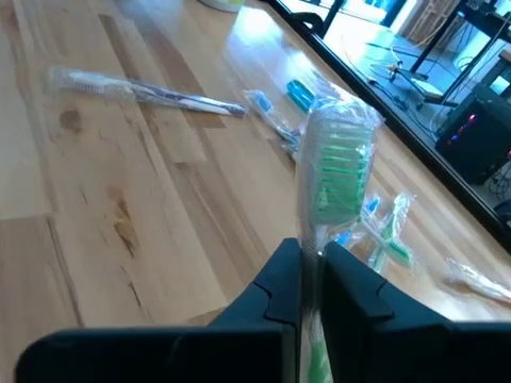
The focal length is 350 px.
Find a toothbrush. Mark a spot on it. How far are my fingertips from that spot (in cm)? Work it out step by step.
Where the fingertips would meet: pixel (313, 249), depth ~ 10.9 cm
Toothbrush: pixel (77, 80), depth ~ 32.4 cm
Forward = object depth - fingertip depth = 32.4 - 10.9 = 21.5 cm
Right of the fingertips ~ -20.3 cm
Down from the fingertips ~ -12.4 cm
Total distance = sqrt(forward**2 + right**2 + down**2) = sqrt(21.5**2 + (-20.3)**2 + (-12.4)**2) = 32.1 cm
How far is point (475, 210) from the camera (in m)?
0.497
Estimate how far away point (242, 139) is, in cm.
38.8
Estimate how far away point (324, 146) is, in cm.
9.0
